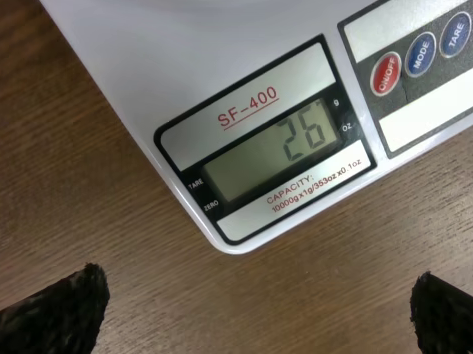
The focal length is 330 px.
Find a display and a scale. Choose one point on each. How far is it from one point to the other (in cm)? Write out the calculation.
Display: pixel (301, 134), depth: about 12.1 cm
Scale: pixel (281, 94), depth: about 11.4 cm
Difference in the image plane: about 1.5 cm
Depth difference = 12.1 - 11.4 = 0.7 cm
Straight-line distance = sqrt(difference in the image plane^2 + depth difference^2) = sqrt(1.5^2 + 0.7^2) = 1.7 cm
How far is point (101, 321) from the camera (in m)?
0.094
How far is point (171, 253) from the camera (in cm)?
14.7
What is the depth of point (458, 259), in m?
0.166
